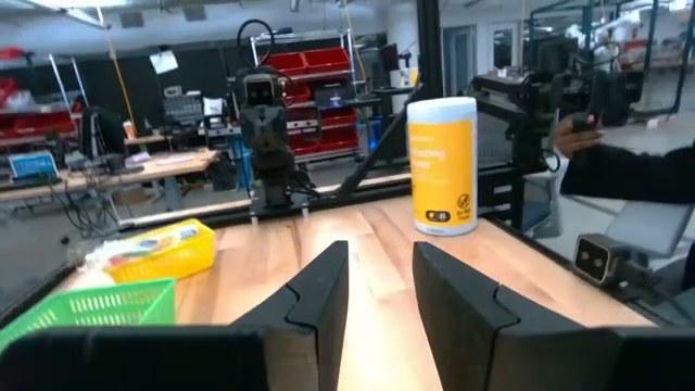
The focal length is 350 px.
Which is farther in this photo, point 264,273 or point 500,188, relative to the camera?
point 500,188

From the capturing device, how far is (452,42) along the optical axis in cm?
425.0

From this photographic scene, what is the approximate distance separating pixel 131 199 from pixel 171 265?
11.275ft

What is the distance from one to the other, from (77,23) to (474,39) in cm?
454.7

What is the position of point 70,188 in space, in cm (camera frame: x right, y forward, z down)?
(-148.5, 184.2, -5.4)

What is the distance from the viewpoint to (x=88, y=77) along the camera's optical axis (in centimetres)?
396.4

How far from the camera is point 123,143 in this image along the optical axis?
3.10m

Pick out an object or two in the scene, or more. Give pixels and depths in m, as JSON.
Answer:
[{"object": "canister", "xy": [442, 163], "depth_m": 0.529}]

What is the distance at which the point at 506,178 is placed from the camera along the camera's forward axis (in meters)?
0.80

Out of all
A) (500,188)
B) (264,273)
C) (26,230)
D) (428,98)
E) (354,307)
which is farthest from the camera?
(26,230)

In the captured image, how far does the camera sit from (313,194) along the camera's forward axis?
2.622ft

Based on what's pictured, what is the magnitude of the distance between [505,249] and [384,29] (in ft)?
14.69

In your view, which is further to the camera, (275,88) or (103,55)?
(103,55)

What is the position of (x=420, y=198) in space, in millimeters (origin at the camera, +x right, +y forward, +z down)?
(114, 573, -1)

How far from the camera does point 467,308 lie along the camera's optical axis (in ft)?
0.22

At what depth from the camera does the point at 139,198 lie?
3490mm

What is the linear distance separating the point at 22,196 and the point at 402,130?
2.12m

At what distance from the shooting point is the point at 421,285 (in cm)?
9.5
